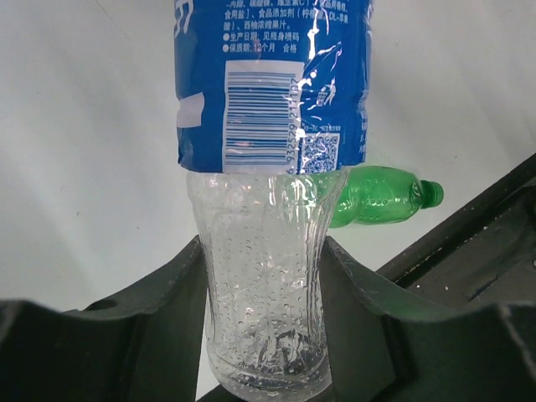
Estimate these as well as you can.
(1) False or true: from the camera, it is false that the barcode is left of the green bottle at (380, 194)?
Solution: false
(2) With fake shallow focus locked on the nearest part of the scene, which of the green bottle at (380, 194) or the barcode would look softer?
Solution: the green bottle
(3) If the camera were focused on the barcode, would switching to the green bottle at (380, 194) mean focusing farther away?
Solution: yes
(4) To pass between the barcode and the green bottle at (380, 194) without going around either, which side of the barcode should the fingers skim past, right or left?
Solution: right
